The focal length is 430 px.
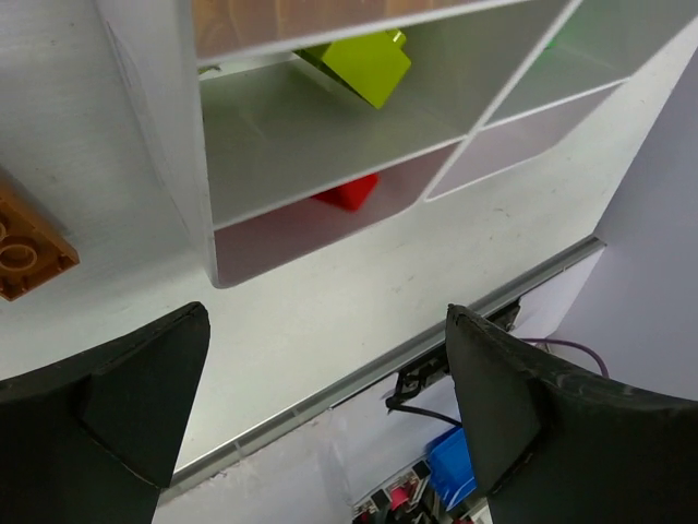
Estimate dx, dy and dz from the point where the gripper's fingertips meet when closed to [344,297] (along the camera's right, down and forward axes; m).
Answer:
(0.008, 0.008, 0.194)

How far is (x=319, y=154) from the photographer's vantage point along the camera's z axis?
13.7 cm

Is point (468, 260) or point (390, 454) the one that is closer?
point (468, 260)

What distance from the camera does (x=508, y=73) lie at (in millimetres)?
124

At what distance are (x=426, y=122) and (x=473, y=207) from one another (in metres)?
0.231

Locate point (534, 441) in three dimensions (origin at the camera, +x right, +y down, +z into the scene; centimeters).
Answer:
(3.7, 3.3, 8.0)

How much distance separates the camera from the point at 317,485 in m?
0.614

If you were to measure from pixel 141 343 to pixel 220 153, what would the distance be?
6.6 centimetres

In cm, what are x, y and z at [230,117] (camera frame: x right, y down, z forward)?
(-4.0, -5.4, 15.4)

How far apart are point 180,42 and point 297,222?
0.123 m

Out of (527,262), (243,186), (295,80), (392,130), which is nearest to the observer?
(243,186)

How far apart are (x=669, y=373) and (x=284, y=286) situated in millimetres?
647

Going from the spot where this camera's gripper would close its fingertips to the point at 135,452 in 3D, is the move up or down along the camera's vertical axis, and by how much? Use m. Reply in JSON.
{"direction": "down", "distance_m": 0.026}

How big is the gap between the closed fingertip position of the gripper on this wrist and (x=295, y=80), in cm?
9.7

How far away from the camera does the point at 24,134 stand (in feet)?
0.507

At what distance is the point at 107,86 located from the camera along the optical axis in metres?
0.160

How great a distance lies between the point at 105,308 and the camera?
0.222 m

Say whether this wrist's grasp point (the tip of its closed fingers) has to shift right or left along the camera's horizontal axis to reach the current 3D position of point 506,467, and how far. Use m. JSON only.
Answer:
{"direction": "right", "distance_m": 0.042}

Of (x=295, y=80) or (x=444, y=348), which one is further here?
(x=444, y=348)

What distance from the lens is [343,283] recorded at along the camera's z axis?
32.9 cm

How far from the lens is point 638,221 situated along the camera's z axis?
57.9 cm

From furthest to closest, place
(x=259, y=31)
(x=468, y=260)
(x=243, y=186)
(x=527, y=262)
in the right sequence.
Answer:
(x=527, y=262) > (x=468, y=260) > (x=243, y=186) > (x=259, y=31)

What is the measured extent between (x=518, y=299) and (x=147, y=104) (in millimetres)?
531

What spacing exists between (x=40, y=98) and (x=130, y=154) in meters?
0.036

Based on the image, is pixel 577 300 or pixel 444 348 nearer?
pixel 444 348

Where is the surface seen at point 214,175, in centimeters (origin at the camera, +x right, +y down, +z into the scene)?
(-3.8, -2.7, 12.8)

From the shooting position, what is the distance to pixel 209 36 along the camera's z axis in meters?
0.065
